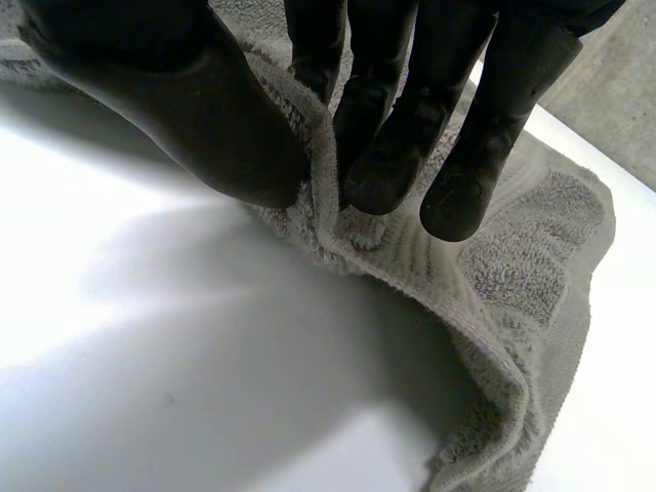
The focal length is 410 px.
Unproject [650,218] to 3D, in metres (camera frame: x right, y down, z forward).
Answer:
(0.372, -0.027, 0.456)

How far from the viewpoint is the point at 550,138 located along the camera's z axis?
0.535m

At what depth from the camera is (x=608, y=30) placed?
54.3cm

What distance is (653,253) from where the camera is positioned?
38.8 cm

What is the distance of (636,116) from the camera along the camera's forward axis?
537mm

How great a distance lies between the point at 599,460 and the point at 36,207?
10.73 inches

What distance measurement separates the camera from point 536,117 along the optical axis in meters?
0.566

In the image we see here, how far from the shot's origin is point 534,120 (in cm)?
55.8

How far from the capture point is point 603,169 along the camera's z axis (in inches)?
20.62

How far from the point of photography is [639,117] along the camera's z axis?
534 millimetres

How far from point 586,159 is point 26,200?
605 millimetres

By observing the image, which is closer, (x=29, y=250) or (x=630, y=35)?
(x=29, y=250)

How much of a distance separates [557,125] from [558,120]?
3.5cm

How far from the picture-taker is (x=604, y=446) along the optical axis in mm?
199

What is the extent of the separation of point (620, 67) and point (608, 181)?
0.561 feet

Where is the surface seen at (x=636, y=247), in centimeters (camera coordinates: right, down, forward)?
(29.8, 0.5, 38.2)

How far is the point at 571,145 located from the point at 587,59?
131 mm

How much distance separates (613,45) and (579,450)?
572 mm

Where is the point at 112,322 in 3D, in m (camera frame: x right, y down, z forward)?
(-0.073, 0.027, 0.137)
